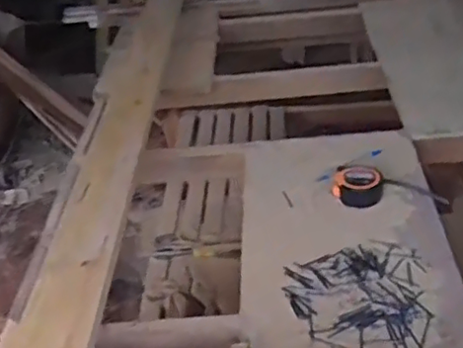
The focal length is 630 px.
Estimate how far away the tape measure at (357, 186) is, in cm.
101.1
